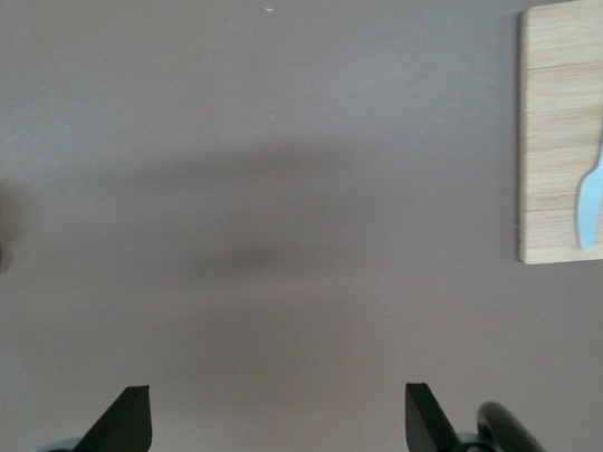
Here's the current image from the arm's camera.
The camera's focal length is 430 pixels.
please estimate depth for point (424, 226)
I'd estimate 441 millimetres.
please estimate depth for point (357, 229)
I'd estimate 448 millimetres.
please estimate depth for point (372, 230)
I'd estimate 447 millimetres.
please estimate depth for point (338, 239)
I'd estimate 453 millimetres.
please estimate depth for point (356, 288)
I'd estimate 464 millimetres.
